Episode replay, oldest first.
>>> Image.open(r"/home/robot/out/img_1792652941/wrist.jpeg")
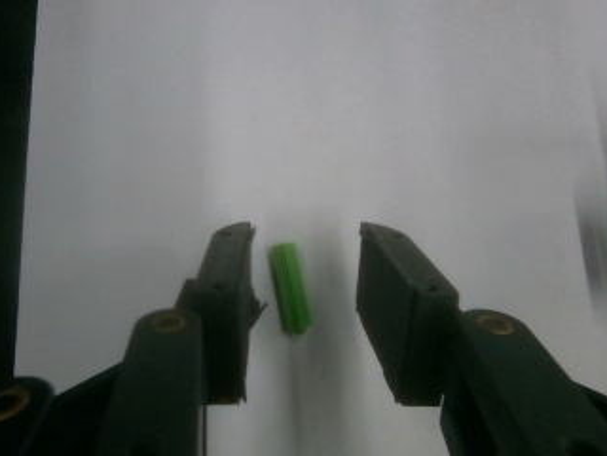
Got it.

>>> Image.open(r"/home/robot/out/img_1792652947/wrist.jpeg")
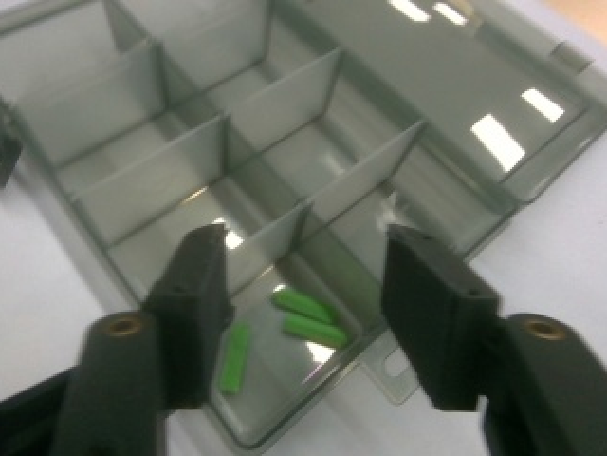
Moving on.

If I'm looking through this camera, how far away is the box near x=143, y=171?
14.4 centimetres
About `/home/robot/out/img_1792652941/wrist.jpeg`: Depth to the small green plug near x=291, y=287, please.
11.6 centimetres
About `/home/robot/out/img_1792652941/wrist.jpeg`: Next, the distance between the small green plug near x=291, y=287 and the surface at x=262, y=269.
1.1 centimetres
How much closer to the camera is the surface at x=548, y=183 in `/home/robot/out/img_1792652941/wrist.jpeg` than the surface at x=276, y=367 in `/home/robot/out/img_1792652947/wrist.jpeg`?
2.4 centimetres
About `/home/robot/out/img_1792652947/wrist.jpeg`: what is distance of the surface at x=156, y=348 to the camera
6.2 centimetres
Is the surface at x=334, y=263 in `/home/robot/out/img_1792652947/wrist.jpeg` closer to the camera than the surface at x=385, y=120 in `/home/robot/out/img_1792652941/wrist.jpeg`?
no
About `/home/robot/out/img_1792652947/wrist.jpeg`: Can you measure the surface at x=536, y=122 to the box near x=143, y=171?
20.1 centimetres
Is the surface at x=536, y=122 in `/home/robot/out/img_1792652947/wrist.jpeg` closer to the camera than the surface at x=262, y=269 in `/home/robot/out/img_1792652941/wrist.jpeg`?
no
